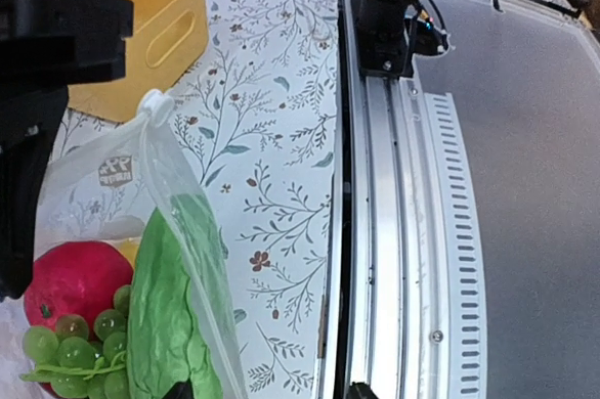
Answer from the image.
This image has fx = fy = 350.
Does the red fruit near <80, 274> appear somewhere other than left of the photo's centre? no
Want the red fruit near <80, 274> farther from the image centre? Push it from which side, left or right? right
